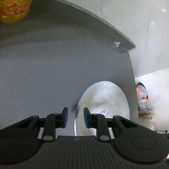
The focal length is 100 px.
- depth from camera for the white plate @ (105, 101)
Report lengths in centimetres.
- 21.6 centimetres
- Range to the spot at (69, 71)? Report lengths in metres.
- 0.198 metres
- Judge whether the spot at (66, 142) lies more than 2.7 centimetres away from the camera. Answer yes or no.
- Yes
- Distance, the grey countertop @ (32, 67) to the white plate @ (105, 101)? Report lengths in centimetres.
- 16.9 centimetres
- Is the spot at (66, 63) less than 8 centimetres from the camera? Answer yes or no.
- No
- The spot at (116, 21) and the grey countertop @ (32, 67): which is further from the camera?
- The spot at (116, 21)
